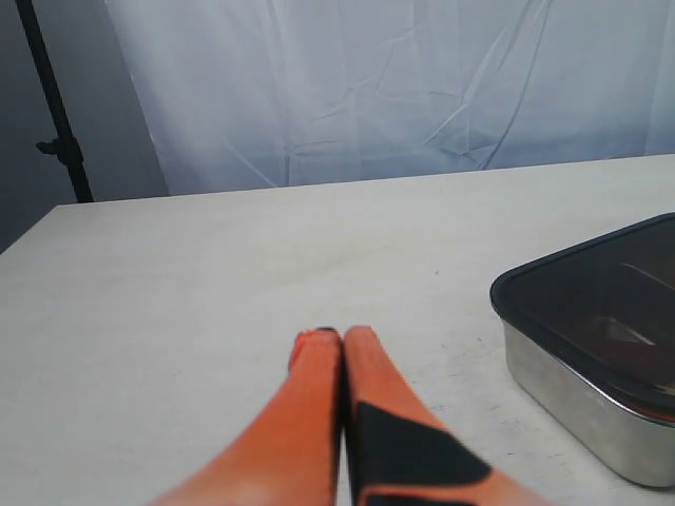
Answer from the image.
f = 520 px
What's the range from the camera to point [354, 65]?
67.8 centimetres
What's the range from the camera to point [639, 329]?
35.6 centimetres
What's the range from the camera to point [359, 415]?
8.2 centimetres
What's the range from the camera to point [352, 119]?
71.4 centimetres
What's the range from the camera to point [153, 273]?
53.5 centimetres
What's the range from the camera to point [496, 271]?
47.8 centimetres
